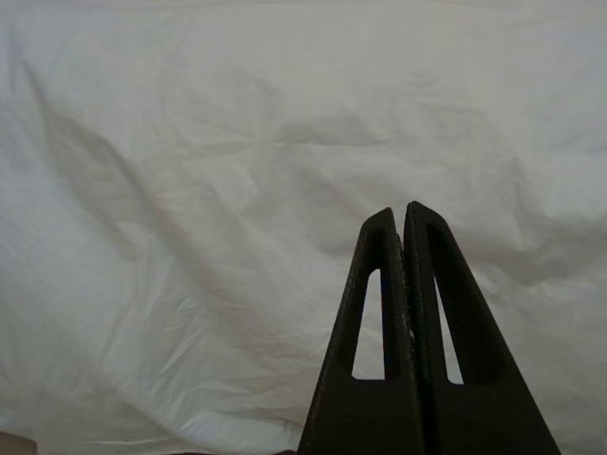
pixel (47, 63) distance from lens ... 487 millimeters.
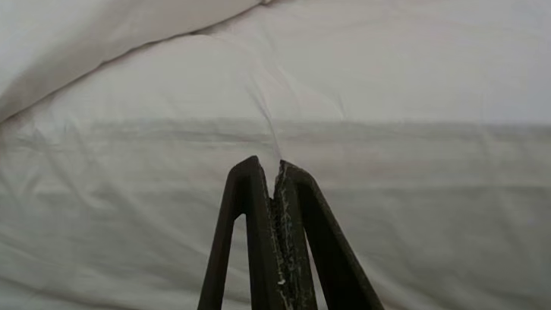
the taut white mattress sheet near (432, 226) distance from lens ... 441 millimeters.
